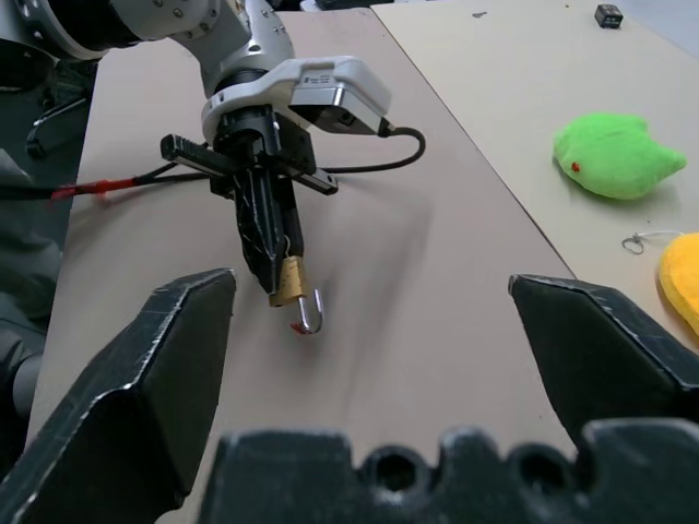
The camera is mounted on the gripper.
Q1. Find which of the point at (608, 38) and the padlock lies farther from the camera.
A1. point at (608, 38)

Q2. Which is closer to the camera if you compare the point at (628, 204) and the point at (215, 112)?
A2. point at (215, 112)

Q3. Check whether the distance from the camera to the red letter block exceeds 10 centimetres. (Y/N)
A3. red letter block not found

Q4. How far off is the point at (116, 20) from whoever took this picture in centimetres? Just the number.
A4. 24.5

